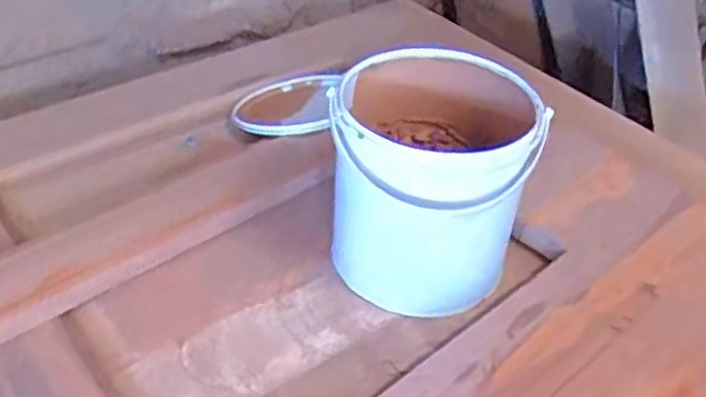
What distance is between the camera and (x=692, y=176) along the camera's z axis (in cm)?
84.2

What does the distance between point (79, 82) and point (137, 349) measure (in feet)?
2.111

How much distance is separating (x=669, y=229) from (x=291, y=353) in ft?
1.328

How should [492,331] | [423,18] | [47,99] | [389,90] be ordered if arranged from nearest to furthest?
[492,331], [389,90], [47,99], [423,18]

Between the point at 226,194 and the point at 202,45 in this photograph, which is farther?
the point at 202,45

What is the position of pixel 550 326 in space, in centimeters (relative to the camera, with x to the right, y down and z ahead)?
(17.7, 11.4, 62.9)

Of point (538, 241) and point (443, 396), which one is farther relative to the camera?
point (538, 241)

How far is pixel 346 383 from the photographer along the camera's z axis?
0.608m

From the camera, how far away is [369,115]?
28.88 inches

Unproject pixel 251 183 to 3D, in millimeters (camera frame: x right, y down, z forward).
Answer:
(-112, -17, 773)

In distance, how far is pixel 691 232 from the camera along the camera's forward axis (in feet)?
2.361

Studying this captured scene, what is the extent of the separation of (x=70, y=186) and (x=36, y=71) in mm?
343

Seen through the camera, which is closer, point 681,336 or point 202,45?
point 681,336

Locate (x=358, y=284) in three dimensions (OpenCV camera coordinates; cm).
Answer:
(0.6, 8.9, 72.5)

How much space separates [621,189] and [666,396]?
0.304 meters

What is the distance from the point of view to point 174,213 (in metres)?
0.735

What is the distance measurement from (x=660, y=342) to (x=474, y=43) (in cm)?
64.4

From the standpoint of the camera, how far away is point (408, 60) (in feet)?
2.214

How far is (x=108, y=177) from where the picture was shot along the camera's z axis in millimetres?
837

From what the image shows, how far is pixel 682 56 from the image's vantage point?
130.6 centimetres

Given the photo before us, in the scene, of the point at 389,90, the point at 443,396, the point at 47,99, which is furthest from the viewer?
the point at 47,99

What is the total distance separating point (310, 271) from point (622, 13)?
31.51 inches

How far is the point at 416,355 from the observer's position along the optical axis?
0.634 m
